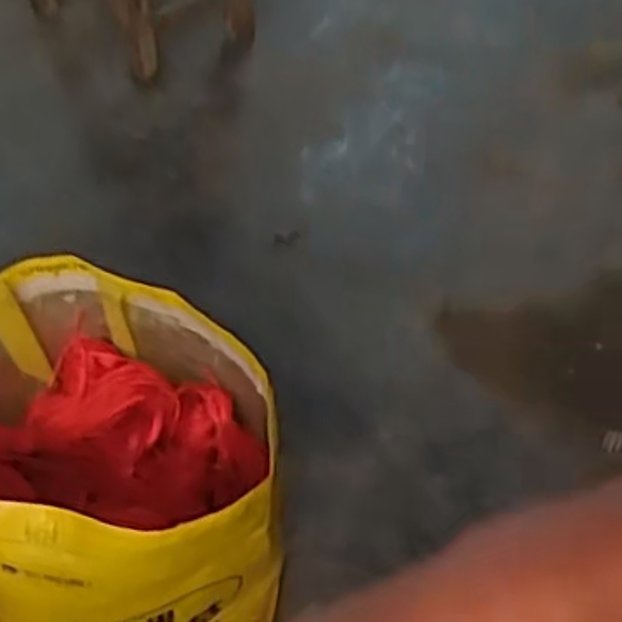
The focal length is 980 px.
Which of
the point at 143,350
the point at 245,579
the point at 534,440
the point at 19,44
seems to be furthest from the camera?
the point at 19,44

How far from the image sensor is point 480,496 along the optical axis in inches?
33.66

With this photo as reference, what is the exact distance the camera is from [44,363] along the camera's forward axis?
755 mm

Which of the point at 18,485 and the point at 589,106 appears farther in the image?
the point at 589,106

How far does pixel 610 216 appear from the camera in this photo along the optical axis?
0.97 metres

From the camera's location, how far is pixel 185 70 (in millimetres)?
1345

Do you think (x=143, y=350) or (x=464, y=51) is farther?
(x=464, y=51)

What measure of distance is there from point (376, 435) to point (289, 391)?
0.10m

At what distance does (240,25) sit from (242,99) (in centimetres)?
9.5

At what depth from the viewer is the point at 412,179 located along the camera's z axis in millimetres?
1094

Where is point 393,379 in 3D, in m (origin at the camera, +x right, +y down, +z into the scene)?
(0.077, 0.064, 0.903)

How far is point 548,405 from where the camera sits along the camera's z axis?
0.87 metres

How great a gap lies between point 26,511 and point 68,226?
1.534 ft

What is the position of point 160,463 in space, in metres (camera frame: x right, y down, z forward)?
(-0.106, 0.108, 0.686)

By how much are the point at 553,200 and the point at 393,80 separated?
33.3 centimetres

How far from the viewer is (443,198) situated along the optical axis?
1.08 meters

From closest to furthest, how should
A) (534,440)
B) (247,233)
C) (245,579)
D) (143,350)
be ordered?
(245,579) < (143,350) < (534,440) < (247,233)

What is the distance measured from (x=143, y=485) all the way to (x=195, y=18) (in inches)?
32.71

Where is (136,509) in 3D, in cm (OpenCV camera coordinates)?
(-12.0, 13.7, 66.7)

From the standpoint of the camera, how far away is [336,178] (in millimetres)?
1129

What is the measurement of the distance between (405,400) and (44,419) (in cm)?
31.7

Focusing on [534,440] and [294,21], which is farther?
[294,21]

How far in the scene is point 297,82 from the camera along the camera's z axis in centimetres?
130.8
